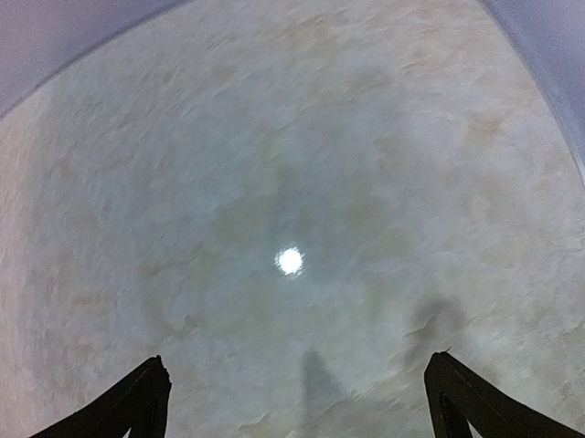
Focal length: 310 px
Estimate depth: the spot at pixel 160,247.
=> 262 millimeters
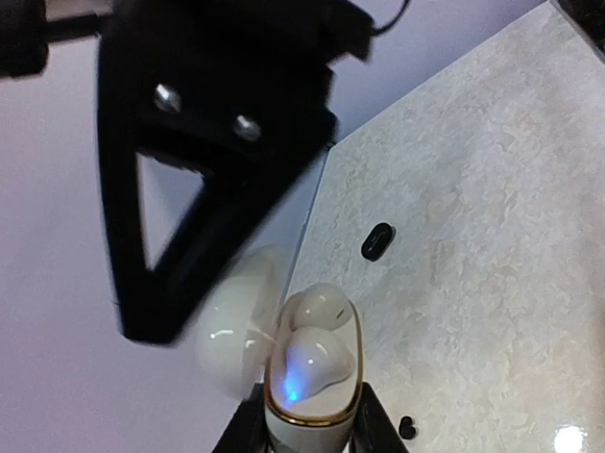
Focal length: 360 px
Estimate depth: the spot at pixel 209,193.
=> 100 millimeters
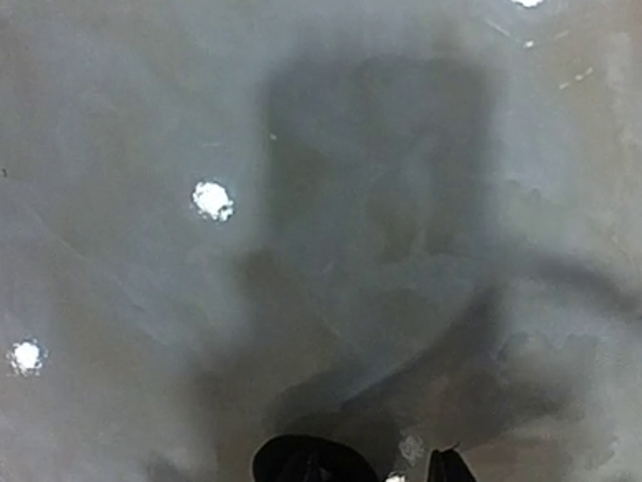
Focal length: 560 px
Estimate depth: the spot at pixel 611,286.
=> 86 millimeters
